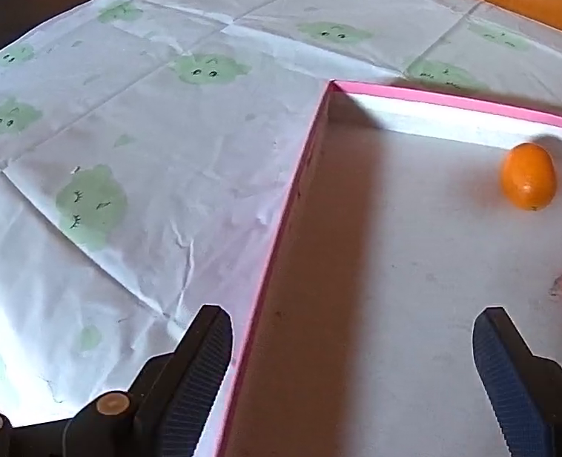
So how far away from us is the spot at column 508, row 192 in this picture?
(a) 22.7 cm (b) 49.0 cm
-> (a)
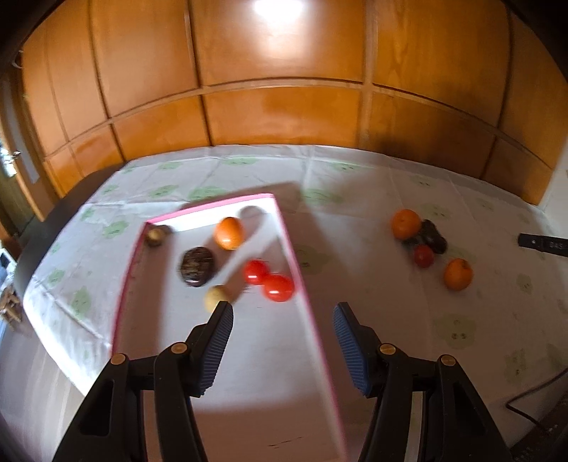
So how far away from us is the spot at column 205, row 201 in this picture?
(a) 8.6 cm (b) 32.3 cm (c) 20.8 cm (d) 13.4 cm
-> (b)
